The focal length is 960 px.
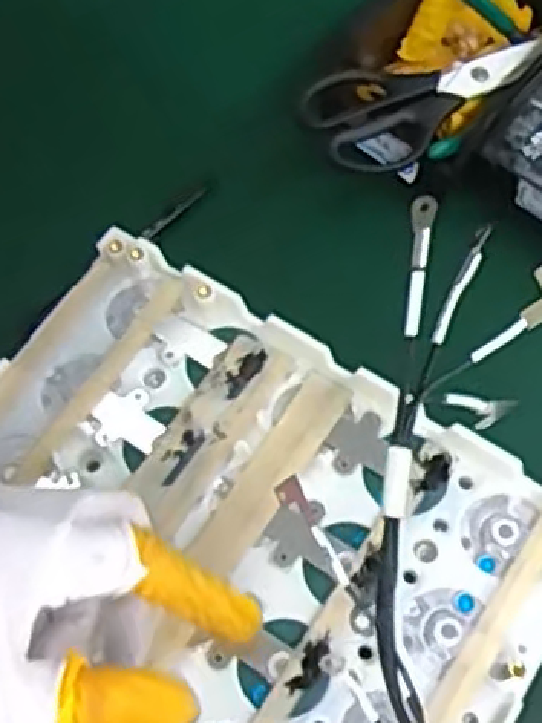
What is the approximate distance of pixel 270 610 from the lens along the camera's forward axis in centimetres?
35.8

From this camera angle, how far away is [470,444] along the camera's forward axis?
373 mm

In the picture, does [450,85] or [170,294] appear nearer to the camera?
[170,294]

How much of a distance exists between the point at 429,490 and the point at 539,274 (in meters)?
0.113

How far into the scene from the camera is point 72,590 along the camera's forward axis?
0.935 feet

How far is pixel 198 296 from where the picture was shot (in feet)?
1.297

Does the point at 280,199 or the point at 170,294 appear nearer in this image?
the point at 170,294

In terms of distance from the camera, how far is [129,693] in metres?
0.280

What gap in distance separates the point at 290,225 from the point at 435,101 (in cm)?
12.1

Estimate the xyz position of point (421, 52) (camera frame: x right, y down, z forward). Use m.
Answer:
(0.098, -0.201, 0.612)

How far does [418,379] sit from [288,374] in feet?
0.332

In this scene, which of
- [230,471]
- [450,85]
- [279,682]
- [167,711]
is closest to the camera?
[167,711]

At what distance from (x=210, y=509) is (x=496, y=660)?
0.117 metres

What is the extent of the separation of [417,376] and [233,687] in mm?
133

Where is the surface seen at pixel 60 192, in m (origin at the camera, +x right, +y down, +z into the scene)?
(-0.146, -0.118, 0.658)

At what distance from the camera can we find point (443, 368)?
29.8 cm

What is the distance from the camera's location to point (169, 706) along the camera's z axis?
281mm

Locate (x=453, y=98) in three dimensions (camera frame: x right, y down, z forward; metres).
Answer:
(0.110, -0.158, 0.568)

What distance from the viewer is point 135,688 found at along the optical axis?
0.281 meters

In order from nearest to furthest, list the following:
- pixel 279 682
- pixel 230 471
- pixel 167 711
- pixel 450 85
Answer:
pixel 167 711 < pixel 279 682 < pixel 230 471 < pixel 450 85

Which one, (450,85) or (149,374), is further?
(450,85)

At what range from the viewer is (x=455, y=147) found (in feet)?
1.804

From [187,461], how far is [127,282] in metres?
0.086
